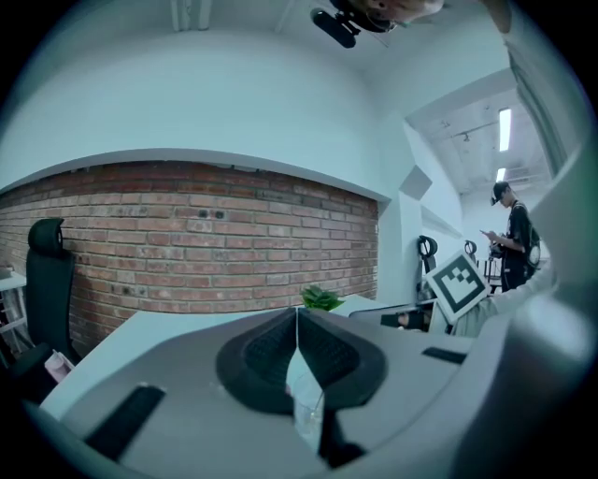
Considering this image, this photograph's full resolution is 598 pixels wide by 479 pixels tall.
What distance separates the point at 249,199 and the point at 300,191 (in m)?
0.27

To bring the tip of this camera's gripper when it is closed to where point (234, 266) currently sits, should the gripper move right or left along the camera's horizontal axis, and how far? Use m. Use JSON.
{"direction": "left", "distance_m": 0.290}

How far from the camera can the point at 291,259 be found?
69.6 cm

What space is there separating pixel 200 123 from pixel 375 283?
1379 millimetres

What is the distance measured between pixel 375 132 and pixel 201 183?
125.7 cm

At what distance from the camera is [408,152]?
738 mm

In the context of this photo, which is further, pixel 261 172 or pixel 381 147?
pixel 381 147

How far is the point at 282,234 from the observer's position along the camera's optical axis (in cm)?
68.3

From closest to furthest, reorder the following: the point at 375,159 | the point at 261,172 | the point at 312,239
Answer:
the point at 261,172, the point at 312,239, the point at 375,159

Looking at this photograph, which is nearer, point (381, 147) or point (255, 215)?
point (255, 215)

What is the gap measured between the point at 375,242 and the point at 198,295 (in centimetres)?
112.6

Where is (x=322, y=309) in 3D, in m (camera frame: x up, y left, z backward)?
(-0.233, -0.080, -0.434)

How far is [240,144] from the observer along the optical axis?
478mm

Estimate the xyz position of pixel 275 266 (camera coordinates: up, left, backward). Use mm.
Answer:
(-130, 112, -659)

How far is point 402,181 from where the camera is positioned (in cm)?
81.0

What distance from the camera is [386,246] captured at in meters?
0.94

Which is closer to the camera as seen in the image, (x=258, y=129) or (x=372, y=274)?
(x=258, y=129)

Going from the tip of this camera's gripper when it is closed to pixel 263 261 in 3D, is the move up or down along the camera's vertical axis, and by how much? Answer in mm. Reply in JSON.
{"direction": "down", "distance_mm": 51}

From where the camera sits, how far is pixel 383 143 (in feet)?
2.96

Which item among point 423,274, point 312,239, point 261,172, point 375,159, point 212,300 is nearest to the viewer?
point 212,300

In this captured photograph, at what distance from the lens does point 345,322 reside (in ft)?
0.27

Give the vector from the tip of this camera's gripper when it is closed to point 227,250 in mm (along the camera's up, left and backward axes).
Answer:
(4, 316, -462)

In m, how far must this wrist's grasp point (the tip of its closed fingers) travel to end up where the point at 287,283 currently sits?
0.60

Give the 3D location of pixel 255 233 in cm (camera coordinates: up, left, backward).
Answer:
(2.5, 19.7, -62.8)

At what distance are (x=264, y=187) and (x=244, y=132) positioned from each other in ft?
0.87

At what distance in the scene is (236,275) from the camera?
583mm

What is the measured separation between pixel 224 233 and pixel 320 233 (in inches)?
19.04
